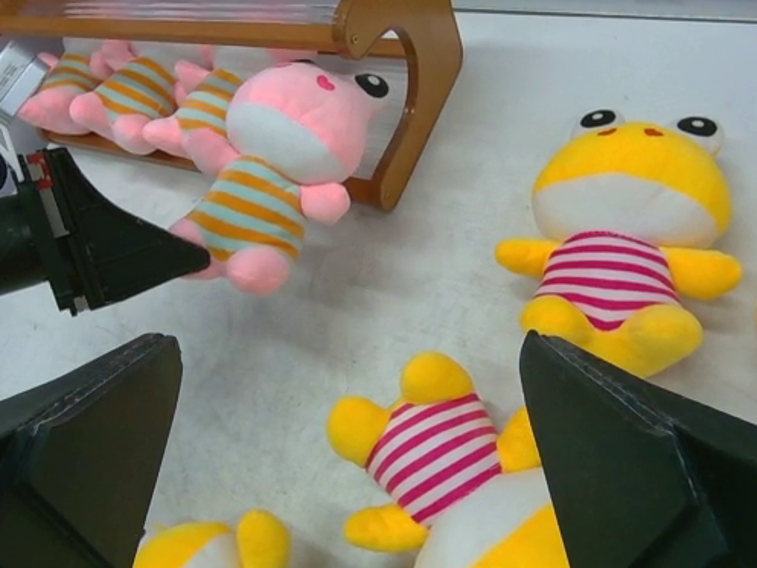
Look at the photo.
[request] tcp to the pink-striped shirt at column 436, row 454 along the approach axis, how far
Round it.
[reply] about 5 cm
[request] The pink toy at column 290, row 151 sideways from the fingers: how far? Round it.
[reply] left: 4 cm
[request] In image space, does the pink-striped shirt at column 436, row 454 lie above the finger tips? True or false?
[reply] false
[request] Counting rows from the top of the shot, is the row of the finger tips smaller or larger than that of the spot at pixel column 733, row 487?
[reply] smaller
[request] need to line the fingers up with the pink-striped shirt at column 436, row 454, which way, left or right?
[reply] right
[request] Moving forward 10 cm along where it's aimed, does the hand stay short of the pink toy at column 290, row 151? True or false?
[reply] true
